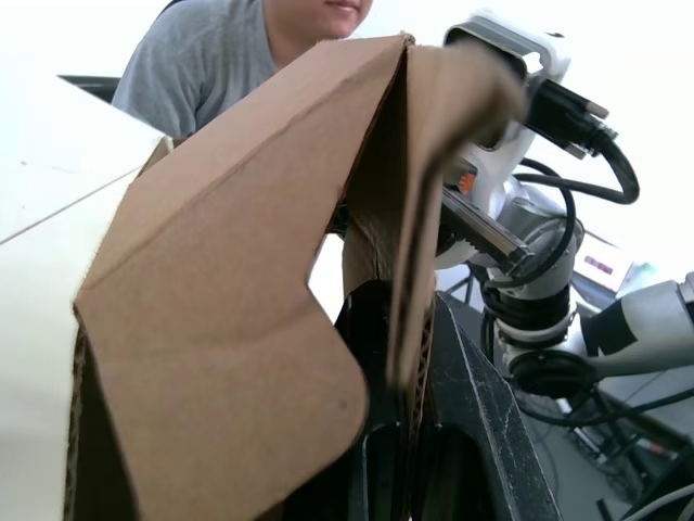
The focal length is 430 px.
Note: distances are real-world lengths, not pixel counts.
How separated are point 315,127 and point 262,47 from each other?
0.788 m

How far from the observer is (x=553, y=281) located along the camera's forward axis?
305mm

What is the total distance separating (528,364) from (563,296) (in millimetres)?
73

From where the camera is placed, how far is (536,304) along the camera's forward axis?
32.2 centimetres

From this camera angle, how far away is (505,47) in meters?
0.162

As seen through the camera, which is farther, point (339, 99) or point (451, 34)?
point (451, 34)

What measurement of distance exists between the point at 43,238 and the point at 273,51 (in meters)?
0.557

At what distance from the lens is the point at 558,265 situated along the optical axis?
0.293 m

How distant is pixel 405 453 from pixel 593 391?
38.3cm

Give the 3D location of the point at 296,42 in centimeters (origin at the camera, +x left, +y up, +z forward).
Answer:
(8.9, 37.5, 73.6)

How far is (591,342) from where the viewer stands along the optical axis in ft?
1.158

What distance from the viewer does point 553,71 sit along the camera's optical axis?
151mm

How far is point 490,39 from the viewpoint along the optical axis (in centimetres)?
16.7

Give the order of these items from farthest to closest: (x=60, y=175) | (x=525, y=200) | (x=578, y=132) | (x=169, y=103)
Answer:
(x=169, y=103) > (x=60, y=175) > (x=525, y=200) > (x=578, y=132)

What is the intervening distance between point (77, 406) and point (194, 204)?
0.035m

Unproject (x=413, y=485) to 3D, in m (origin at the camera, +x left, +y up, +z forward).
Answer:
(-0.010, -0.034, 0.063)

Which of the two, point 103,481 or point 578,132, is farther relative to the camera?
point 578,132

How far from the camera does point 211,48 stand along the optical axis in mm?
734

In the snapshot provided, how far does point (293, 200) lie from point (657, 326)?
36.3cm

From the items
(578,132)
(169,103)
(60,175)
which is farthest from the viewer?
(169,103)

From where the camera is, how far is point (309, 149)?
0.061 metres

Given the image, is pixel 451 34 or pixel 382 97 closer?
pixel 382 97

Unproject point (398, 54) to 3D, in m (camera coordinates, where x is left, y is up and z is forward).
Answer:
(-0.008, 0.031, 0.065)
